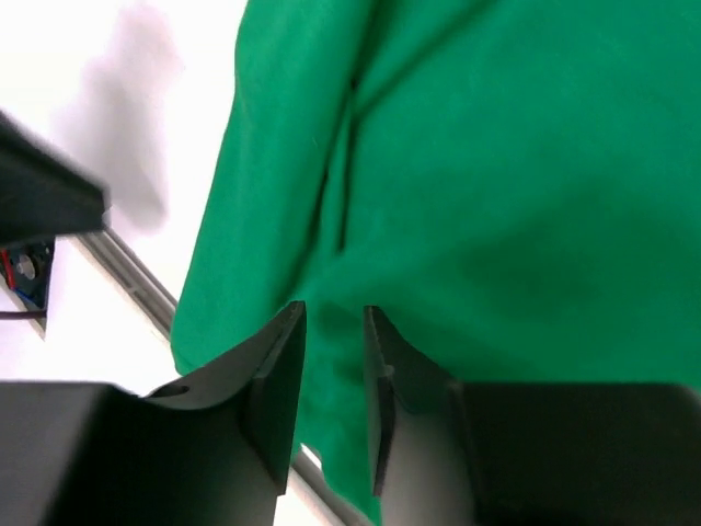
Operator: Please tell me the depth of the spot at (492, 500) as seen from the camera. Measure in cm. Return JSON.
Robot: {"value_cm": 3.0}
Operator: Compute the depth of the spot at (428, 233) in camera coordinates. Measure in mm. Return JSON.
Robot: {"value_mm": 151}
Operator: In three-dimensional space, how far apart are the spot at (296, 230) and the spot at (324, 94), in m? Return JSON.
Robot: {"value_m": 0.053}
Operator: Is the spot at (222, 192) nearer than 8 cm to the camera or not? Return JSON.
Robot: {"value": false}
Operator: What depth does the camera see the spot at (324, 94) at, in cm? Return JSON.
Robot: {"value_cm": 14.4}
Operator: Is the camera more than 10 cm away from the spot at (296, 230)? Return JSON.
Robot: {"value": true}
